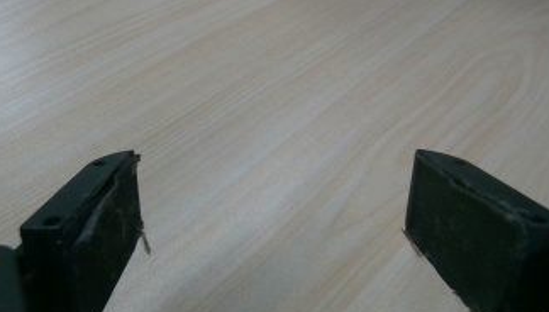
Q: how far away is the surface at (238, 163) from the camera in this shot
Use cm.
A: 15.7 centimetres
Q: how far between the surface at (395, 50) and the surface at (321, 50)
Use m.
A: 0.047 metres
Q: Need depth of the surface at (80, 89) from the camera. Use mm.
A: 167 millimetres
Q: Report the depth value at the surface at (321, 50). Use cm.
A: 21.3 centimetres
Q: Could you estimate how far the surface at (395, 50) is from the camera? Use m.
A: 0.224 metres
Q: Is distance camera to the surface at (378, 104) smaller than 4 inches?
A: no
